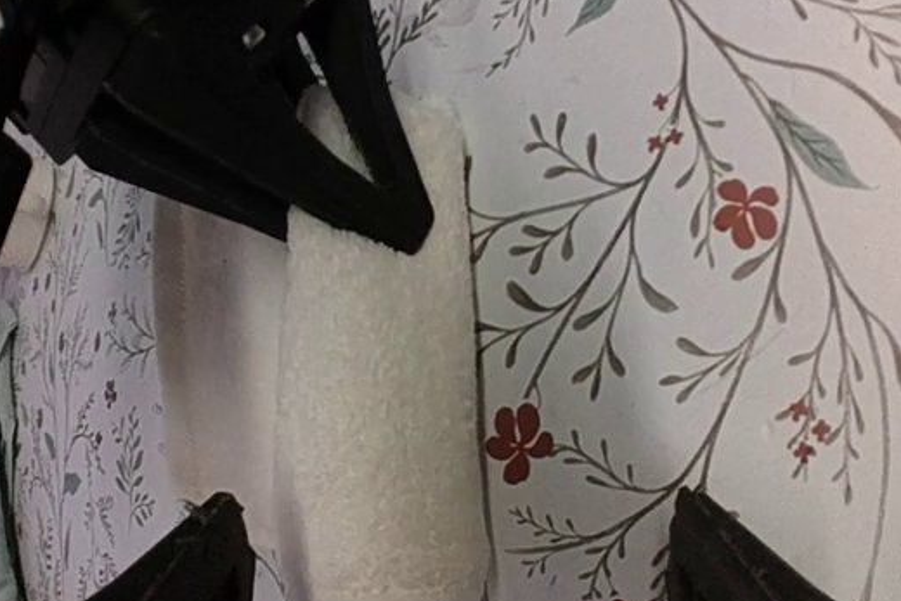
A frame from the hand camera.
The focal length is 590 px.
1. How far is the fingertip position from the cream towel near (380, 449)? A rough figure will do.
3 centimetres
